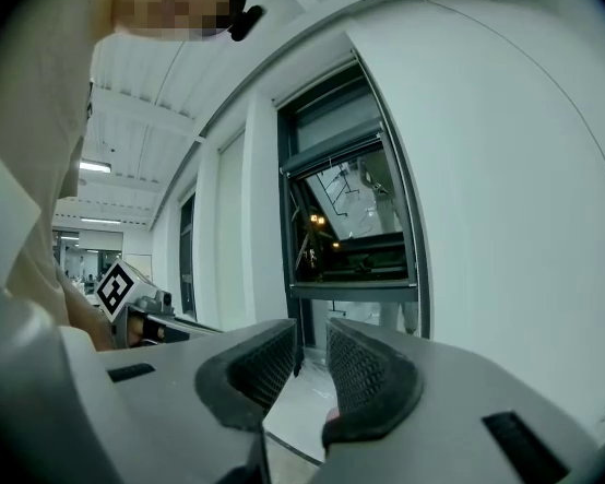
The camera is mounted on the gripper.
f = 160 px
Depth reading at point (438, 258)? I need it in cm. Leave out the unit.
37
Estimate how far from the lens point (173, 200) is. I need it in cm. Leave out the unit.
270
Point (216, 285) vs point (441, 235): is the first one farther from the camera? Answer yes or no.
yes
